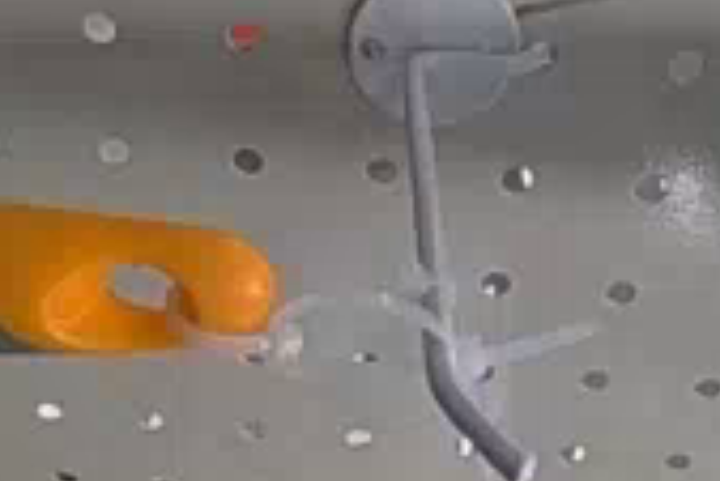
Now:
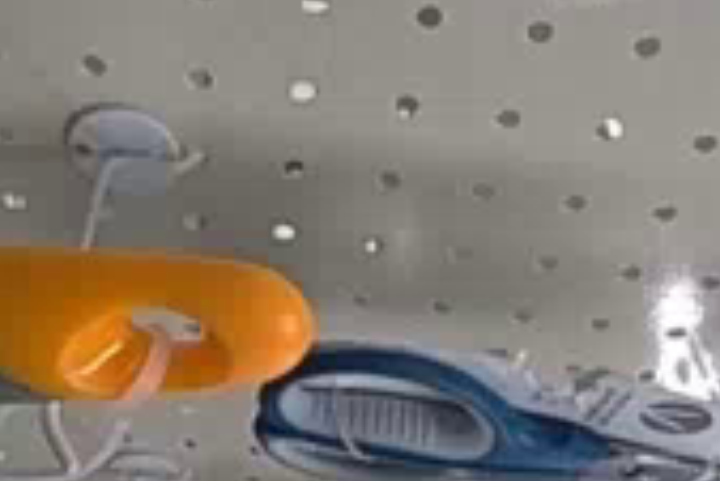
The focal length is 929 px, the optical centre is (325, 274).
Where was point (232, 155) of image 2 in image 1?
out of view
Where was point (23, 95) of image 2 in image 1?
out of view
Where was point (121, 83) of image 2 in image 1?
out of view
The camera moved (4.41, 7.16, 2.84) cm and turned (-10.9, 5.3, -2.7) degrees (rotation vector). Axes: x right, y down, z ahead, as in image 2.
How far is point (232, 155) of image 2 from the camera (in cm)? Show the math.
In image 1: out of view, so can't triangulate
Depth ≈ 27.6 cm
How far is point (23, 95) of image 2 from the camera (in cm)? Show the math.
In image 1: out of view, so can't triangulate
Depth ≈ 26.1 cm
